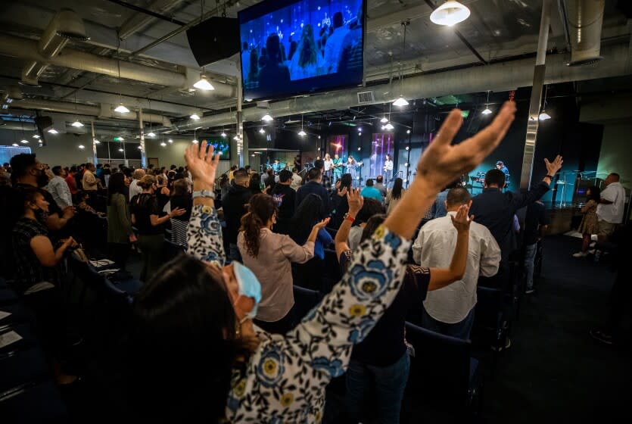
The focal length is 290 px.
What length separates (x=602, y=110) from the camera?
8.44m

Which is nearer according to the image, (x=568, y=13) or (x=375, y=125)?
(x=568, y=13)

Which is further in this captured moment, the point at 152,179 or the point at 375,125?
the point at 375,125

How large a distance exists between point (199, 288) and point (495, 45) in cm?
703

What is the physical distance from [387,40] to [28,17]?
19.1 feet

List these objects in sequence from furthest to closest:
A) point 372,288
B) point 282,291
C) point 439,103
point 439,103 > point 282,291 > point 372,288

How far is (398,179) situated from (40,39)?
6.42 metres

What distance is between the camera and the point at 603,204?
5828 millimetres

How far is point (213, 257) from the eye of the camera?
1.11 m

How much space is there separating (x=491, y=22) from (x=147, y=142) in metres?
19.8

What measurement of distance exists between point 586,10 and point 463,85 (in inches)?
96.5

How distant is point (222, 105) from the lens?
11914 millimetres

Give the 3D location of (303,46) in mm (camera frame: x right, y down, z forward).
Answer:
(-122, -1670, 2941)

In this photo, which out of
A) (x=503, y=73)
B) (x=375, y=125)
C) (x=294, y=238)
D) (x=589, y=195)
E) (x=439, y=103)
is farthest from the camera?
(x=375, y=125)

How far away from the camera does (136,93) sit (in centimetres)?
1006

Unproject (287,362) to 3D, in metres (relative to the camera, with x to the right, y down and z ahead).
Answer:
(-0.06, 0.34, 0.66)

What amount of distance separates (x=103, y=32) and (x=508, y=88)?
23.8ft

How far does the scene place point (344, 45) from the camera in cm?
272

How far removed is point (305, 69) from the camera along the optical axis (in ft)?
9.88

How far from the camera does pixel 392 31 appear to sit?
5.12m

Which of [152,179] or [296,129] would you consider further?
[296,129]

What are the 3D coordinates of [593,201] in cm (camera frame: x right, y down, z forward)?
(578, -21, 607)

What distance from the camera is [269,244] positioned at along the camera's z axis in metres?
2.11
